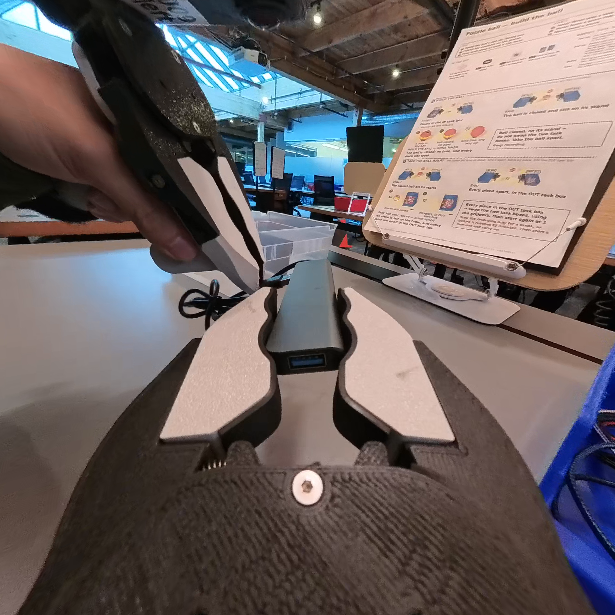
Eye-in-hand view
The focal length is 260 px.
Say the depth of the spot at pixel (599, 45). 36.2 centimetres from the camera.
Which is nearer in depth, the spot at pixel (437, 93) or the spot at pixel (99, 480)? It's the spot at pixel (99, 480).
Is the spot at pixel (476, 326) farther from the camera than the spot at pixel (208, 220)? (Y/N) Y
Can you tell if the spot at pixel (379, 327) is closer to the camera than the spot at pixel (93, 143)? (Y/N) Y
